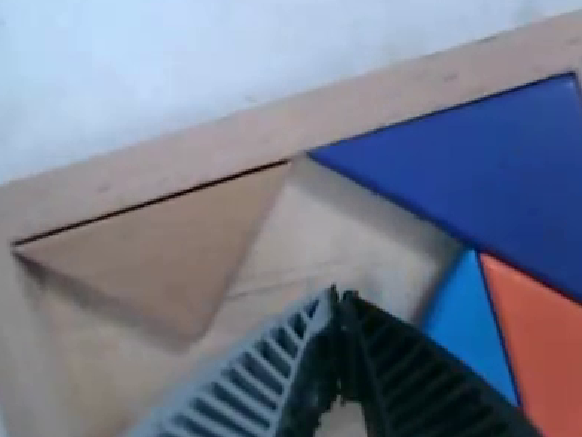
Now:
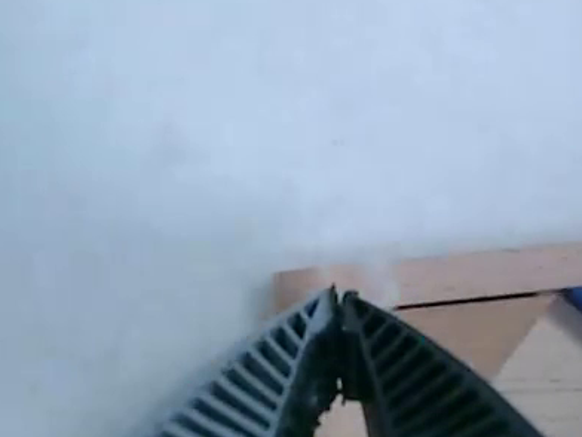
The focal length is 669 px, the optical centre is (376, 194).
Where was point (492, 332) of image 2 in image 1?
[228, 223]
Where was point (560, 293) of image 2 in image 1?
[303, 157]
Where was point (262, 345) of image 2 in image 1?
on the gripper
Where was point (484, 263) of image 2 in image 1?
[197, 141]
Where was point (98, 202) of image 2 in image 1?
out of view
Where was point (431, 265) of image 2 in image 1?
[127, 157]
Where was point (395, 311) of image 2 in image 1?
[93, 224]
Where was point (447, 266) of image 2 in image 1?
[149, 155]
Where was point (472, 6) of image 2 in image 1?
out of view
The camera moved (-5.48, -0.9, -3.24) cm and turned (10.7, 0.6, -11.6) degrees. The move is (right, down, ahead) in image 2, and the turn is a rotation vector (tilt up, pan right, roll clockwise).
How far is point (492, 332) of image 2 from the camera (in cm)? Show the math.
Same point in image 1: (228, 223)
Lens distortion: small
With the camera's turn undone = (228, 223) rotated by (-10.7, -0.6, 11.6) degrees = (202, 318)
Parallax in x = 202 - 492 = -290 px
Pixels from centre = 202 - 376 = -174 px
Depth = (focal length * move right - pixels from centre * move ahead) / parallax = (669 * (-5.48) - (-174) * (-3.24)) / (-290) = (-3666.12 - 563.76) / (-290) = -4229.88 / (-290) = 14.6 cm
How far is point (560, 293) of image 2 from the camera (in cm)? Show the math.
Same point in image 1: (303, 157)
Lens distortion: small
With the camera's turn undone = (303, 157) rotated by (-10.7, -0.6, 11.6) degrees = (292, 267)
Parallax in x = 292 - 560 = -268 px
Pixels from centre = 292 - 376 = -84 px
Depth = (focal length * move right - pixels from centre * move ahead) / parallax = (669 * (-5.48) - (-84) * (-3.24)) / (-268) = (-3666.12 - 272.16) / (-268) = -3938.28 / (-268) = 14.7 cm
